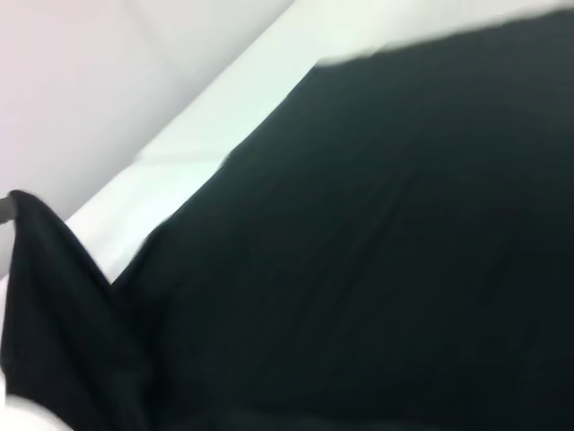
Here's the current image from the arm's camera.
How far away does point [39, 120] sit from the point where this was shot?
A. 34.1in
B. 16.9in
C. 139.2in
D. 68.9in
A
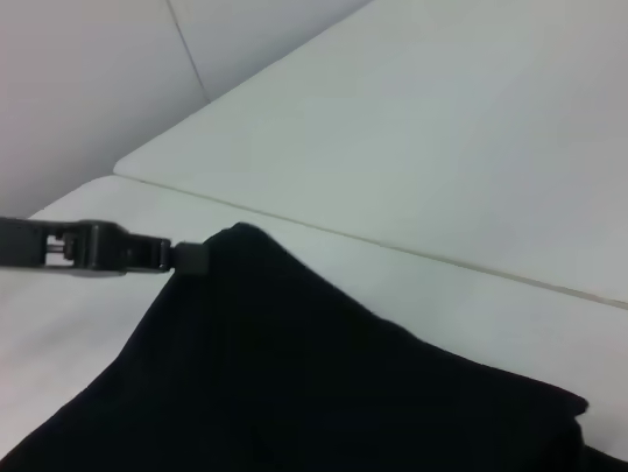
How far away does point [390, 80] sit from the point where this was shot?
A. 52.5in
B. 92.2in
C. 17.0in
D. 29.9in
D
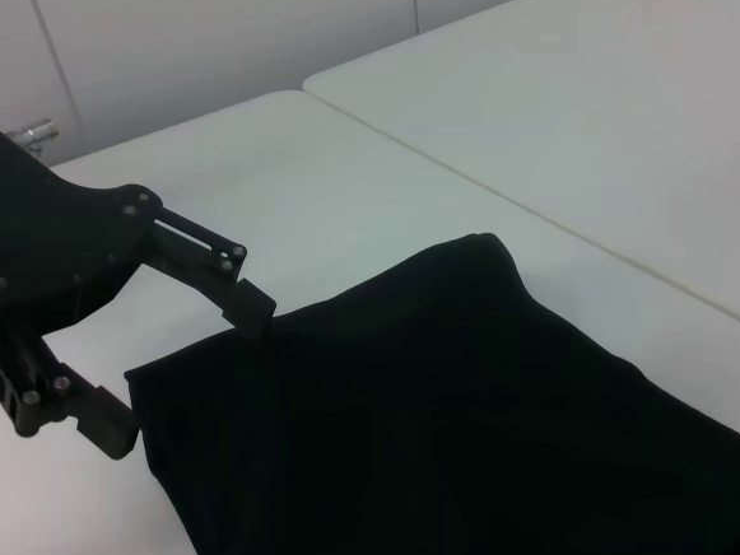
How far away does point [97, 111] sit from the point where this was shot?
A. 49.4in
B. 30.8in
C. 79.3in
B
